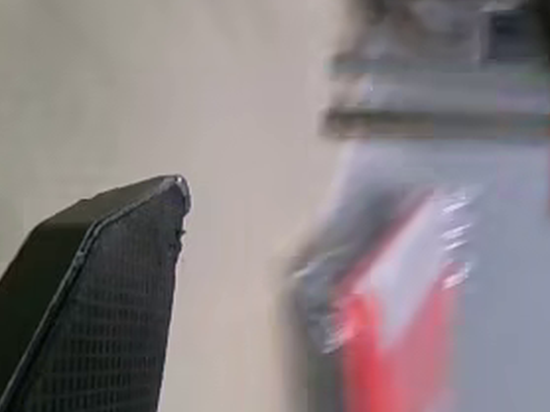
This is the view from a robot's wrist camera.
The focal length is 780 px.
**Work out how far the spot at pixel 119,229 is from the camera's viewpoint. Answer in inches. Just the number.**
3

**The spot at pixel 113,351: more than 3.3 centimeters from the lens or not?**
Yes

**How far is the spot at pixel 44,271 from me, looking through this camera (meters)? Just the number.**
0.07

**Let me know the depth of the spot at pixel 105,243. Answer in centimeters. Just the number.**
8

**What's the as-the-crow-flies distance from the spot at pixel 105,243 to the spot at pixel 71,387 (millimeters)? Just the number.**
14

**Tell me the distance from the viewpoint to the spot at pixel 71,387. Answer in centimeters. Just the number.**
7

